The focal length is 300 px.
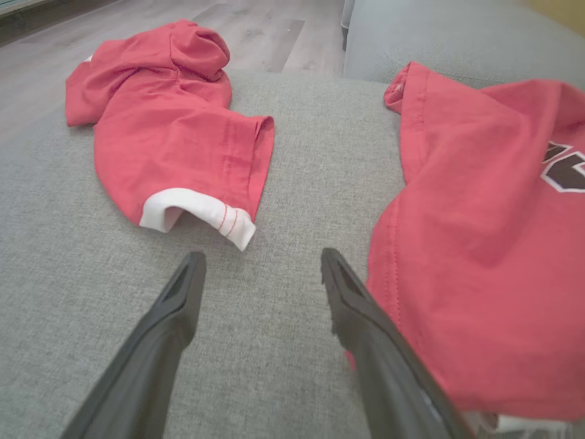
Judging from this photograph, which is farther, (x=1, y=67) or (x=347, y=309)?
(x=1, y=67)

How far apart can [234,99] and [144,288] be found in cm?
21.6

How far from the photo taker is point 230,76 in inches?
13.38

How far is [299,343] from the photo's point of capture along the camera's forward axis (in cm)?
13.3

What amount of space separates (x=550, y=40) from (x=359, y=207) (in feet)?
2.45

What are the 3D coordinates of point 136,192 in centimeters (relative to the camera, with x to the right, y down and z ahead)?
(-9.2, -1.6, 16.7)

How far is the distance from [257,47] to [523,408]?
71.17 inches

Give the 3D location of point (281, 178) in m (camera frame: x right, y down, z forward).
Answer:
(-0.008, -0.027, 0.204)

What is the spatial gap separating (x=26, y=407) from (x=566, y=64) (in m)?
0.83

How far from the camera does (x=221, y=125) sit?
0.651ft

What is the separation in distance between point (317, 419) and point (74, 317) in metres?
0.12

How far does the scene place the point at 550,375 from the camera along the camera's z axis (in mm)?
105

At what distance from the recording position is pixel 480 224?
16.3 cm

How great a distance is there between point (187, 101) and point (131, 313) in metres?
0.17

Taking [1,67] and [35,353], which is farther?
[1,67]

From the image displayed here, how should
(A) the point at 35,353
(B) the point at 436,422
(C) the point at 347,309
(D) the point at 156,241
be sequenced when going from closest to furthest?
(B) the point at 436,422 < (C) the point at 347,309 < (A) the point at 35,353 < (D) the point at 156,241

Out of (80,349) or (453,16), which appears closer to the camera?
(80,349)

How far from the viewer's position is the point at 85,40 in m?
1.53

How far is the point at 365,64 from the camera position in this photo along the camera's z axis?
643mm

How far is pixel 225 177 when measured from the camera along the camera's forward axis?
18.9 centimetres

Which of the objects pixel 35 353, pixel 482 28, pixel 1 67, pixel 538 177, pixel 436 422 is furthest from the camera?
pixel 1 67

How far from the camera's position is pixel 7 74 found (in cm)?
117.9

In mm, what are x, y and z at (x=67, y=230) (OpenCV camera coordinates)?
(-134, 6, 164)
